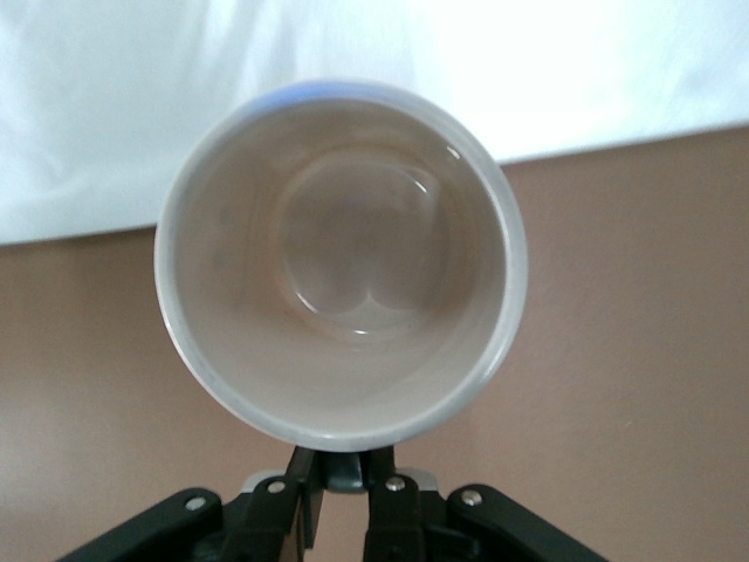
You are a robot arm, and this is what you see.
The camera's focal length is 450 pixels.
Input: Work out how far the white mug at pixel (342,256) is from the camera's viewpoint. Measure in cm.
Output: 19.9 cm
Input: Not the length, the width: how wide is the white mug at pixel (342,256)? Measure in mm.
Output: 100 mm
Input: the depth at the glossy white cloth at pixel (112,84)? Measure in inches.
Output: 10.7 in
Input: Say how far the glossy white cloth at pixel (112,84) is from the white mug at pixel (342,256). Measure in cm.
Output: 19.6 cm
